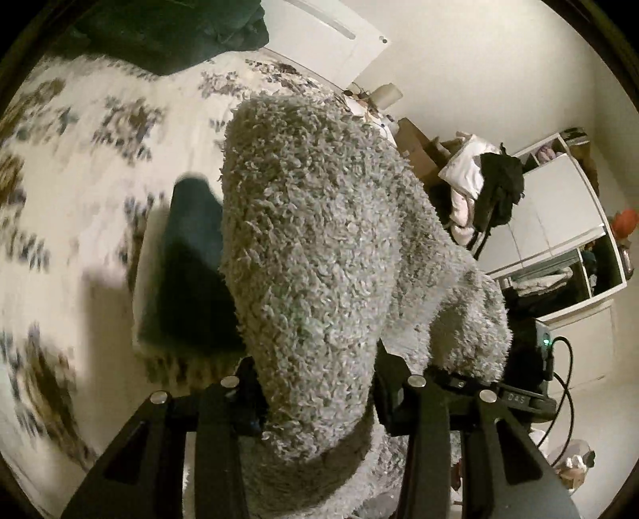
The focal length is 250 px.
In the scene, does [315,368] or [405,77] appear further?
[405,77]

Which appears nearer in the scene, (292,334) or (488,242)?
(292,334)

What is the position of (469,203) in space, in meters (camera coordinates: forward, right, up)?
(1.366, 0.988, 0.382)

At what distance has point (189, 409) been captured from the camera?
2.43 inches

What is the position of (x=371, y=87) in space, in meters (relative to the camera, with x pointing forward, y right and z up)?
(1.296, 0.340, 1.141)

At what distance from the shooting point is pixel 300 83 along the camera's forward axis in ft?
3.104

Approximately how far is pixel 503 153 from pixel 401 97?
36.57 inches

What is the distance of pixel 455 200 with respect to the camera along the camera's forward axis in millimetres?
1404

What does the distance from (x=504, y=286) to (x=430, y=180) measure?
56.14 inches

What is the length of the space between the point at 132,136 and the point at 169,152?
106 millimetres

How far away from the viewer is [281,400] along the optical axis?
0.066 metres

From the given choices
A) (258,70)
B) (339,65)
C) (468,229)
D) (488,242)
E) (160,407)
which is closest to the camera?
(160,407)

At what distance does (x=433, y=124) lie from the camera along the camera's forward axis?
1593 mm

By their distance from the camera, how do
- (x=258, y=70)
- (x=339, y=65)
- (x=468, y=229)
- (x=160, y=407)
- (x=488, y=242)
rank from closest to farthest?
1. (x=160, y=407)
2. (x=258, y=70)
3. (x=339, y=65)
4. (x=468, y=229)
5. (x=488, y=242)

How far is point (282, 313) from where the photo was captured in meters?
0.067

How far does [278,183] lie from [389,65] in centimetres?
166.3

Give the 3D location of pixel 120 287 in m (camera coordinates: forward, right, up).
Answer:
(0.296, -0.322, -0.041)

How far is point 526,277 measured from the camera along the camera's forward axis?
179.2cm

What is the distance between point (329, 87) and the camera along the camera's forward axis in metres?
1.174

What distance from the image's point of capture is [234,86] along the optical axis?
0.646 m

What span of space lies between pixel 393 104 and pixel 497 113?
39.15 inches

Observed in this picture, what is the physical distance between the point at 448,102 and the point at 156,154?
189.3 centimetres

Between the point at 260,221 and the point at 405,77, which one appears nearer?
the point at 260,221
